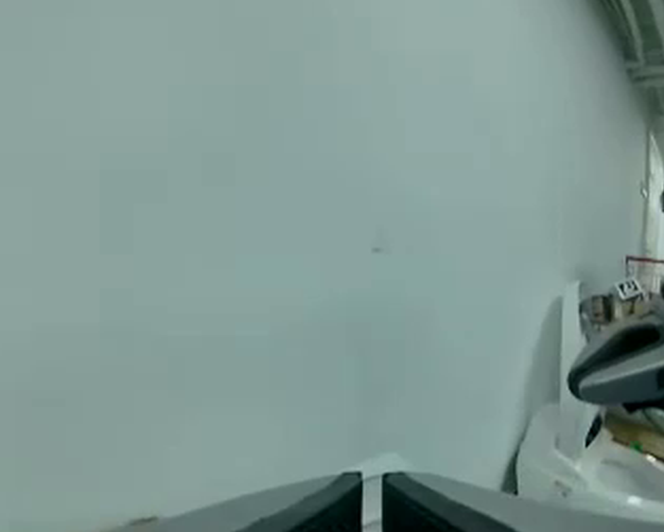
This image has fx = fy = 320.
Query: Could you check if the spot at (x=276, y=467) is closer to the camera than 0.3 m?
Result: No
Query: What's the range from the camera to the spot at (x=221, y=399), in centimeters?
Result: Around 42.7 cm
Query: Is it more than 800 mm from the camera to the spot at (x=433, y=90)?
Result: No
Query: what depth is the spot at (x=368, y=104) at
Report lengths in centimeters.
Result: Around 52.9 cm
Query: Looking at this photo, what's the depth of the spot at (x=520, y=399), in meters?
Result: Around 0.895 m
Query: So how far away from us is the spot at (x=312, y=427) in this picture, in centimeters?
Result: Around 50.1 cm
